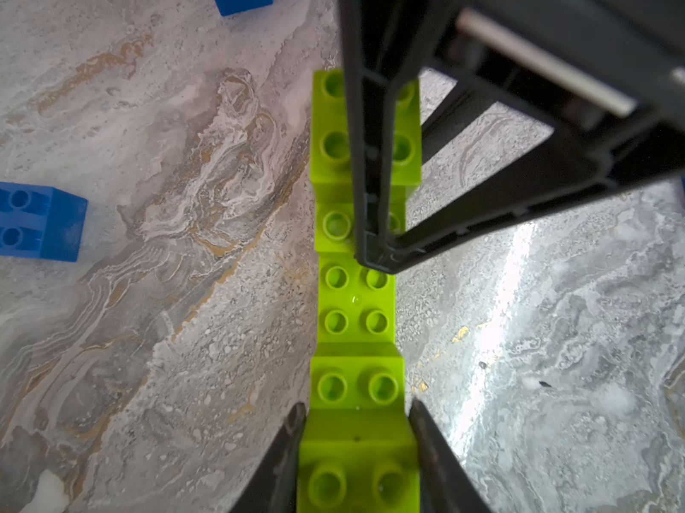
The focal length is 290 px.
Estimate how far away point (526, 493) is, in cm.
15.0
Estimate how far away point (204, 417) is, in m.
0.14
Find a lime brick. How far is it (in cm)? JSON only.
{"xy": [358, 447], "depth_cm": 7.5}
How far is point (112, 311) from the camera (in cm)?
14.7
